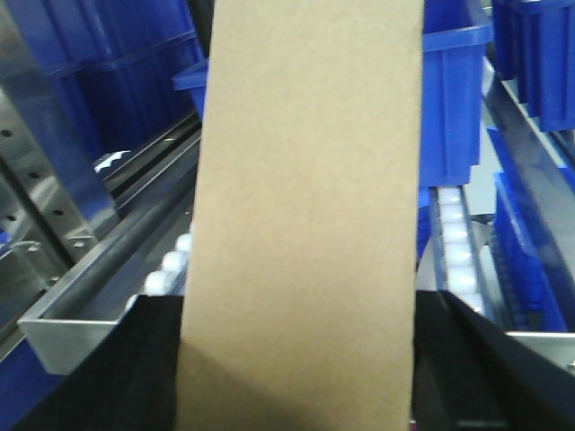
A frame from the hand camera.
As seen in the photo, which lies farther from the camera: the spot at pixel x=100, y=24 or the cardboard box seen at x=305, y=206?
The spot at pixel x=100, y=24 is more distant.

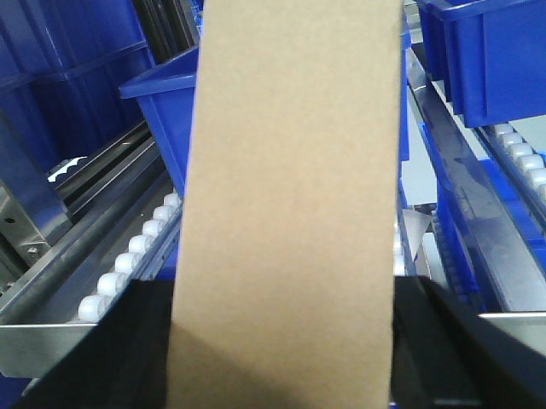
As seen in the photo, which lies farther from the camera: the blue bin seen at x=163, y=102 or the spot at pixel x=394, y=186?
The blue bin seen at x=163, y=102 is more distant.

